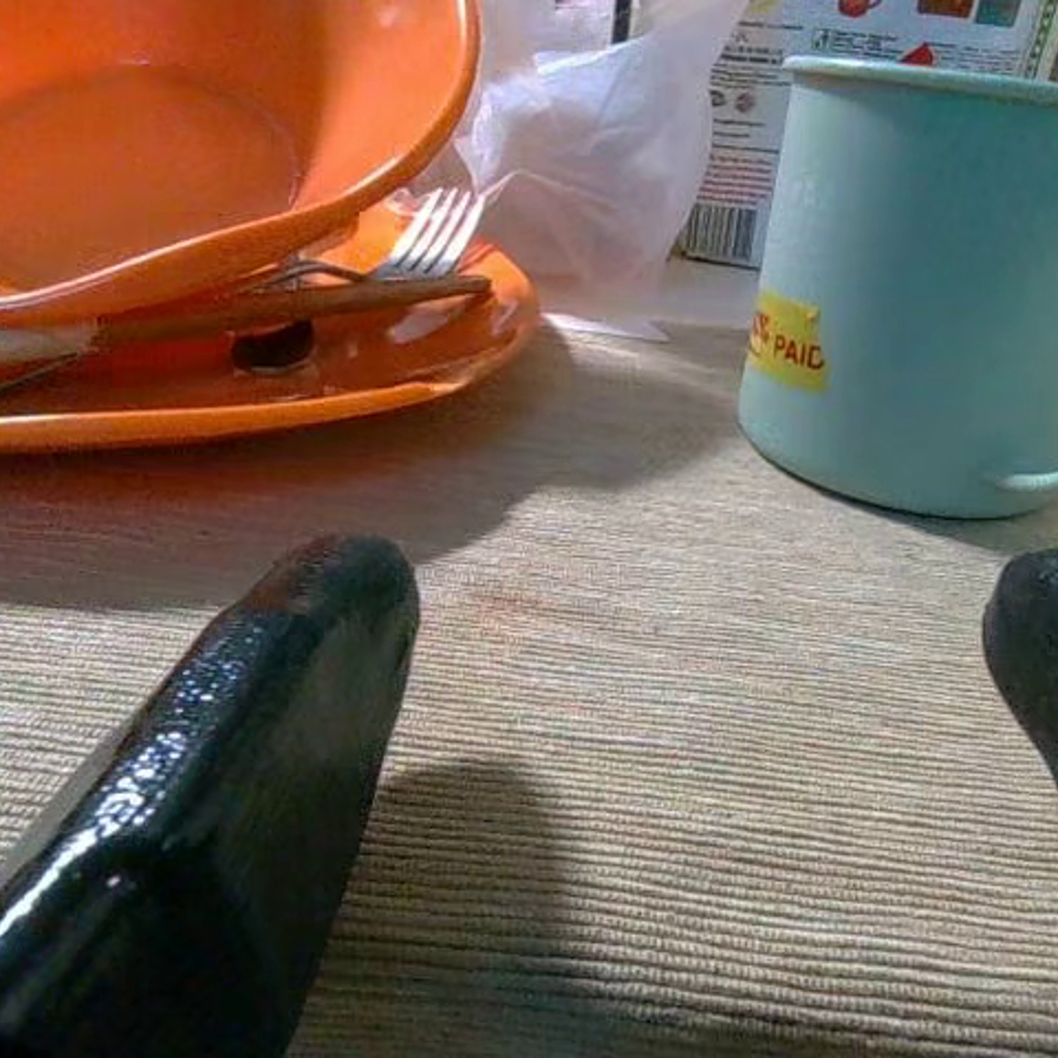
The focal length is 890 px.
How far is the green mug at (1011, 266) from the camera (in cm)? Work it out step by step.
Real span ≈ 7.9 cm
Edge pixels: (976, 516), (1038, 81)
Apparent span = √((1038 − 976)² + (516 − 81)²) = 439 px
Distance = focal length × real span / apparent span = 890 × 7.9 / 439 = 16.0 cm
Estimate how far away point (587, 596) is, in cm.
14.2
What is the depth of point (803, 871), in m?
0.097
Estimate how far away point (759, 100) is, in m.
0.361
